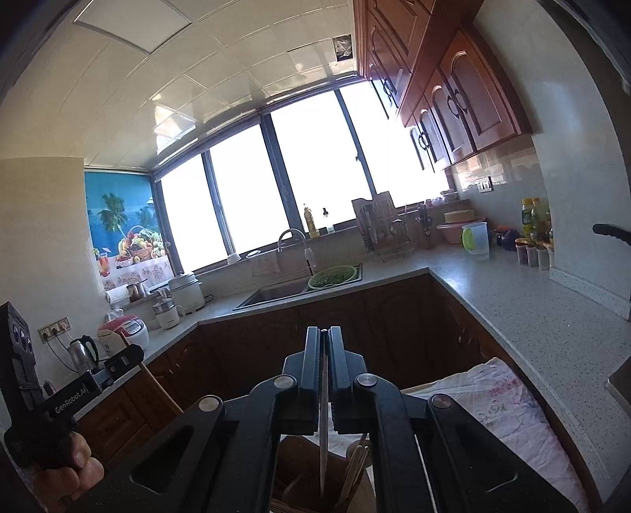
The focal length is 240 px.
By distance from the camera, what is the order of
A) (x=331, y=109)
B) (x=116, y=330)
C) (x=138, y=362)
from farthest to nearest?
(x=331, y=109) → (x=116, y=330) → (x=138, y=362)

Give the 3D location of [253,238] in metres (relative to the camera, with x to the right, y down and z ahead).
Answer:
(-0.577, -0.280, 2.040)

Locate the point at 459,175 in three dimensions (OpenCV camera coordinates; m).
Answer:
(1.045, -0.720, 1.508)

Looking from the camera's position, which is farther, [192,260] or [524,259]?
[192,260]

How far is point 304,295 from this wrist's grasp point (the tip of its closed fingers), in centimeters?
117.6

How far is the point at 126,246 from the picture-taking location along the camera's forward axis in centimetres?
158.7

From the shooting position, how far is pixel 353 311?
123.6cm

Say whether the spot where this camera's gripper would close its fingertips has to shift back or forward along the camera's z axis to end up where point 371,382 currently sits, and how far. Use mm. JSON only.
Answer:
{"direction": "back", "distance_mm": 52}

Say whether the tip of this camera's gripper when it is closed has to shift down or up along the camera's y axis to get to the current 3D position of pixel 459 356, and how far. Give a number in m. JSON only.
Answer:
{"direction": "down", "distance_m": 0.308}

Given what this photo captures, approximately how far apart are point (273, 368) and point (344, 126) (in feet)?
6.116

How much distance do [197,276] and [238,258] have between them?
46.1 cm

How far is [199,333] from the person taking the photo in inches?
55.69

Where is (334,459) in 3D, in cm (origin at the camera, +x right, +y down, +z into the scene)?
(1.5, 20.5, 20.5)

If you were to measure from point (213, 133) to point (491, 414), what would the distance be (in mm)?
2536

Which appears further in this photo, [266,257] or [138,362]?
[266,257]

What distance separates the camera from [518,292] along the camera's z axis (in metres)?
0.552

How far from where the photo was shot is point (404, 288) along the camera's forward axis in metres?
1.161

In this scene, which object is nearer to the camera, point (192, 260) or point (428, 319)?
point (428, 319)

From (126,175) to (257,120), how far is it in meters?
1.369

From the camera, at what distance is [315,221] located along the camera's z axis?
1810mm

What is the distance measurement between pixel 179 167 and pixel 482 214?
2.670m

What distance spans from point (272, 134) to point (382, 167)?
0.961m

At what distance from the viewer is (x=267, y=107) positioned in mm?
1725

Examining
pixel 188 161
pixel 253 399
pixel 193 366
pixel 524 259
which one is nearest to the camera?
pixel 253 399

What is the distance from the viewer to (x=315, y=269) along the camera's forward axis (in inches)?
65.05

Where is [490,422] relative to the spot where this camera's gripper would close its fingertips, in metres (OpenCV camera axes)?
(0.295, 0.226, 0.152)

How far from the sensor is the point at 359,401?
0.244ft
